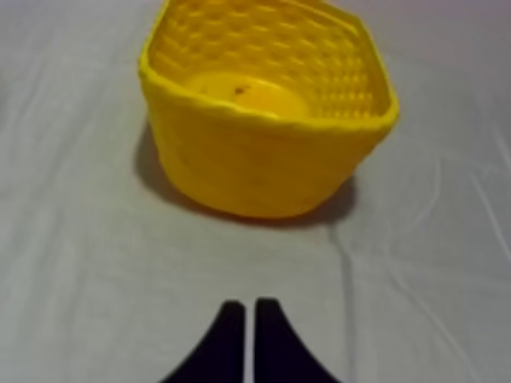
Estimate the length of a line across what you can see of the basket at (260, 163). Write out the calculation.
True span ≈ 16.6 cm
Edge pixels: (147, 109), (399, 109)
Apparent span = 399 - 147 = 252 px
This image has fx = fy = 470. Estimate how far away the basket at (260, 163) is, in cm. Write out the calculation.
Depth = focal length × true span / apparent span = 470 × 16.6 / 252 = 31.0 cm
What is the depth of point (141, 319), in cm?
27.4
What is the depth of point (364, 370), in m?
0.291
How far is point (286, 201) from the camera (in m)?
0.329
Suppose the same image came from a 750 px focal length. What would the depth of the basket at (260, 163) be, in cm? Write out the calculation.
Depth = focal length × true span / apparent span = 750 × 16.6 / 252 = 49.4 cm
